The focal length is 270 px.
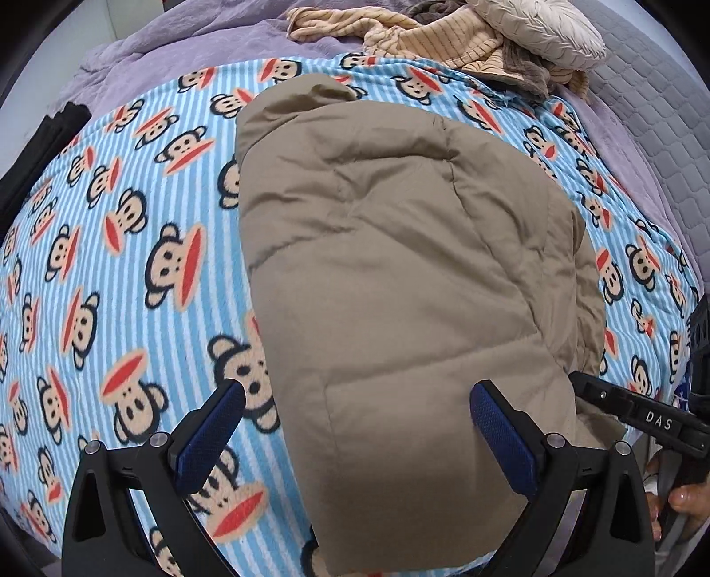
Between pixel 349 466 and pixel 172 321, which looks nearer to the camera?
pixel 349 466

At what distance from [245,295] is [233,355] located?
48 millimetres

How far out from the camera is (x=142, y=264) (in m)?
0.200

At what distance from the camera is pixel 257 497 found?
6.04 inches

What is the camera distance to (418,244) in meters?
0.135

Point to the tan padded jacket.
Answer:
(400, 275)

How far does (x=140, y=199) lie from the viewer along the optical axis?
0.716 ft

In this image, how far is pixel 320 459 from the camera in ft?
0.347

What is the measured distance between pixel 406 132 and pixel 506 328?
0.444 ft

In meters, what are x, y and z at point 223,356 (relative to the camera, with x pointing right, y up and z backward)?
(-0.102, -0.040, -0.188)

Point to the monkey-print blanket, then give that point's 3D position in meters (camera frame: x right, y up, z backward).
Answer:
(133, 266), at (-0.217, 0.035, -0.198)

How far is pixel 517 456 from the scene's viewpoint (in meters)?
0.063

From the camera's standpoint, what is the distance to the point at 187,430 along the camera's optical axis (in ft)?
0.215

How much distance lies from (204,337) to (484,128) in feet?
1.300

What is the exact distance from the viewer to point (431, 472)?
0.102 m

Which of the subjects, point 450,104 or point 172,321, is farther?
point 450,104

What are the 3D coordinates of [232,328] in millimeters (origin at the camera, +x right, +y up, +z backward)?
(-97, -19, -195)

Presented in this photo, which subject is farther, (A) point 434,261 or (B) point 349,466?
(A) point 434,261

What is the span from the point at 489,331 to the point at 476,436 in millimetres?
51
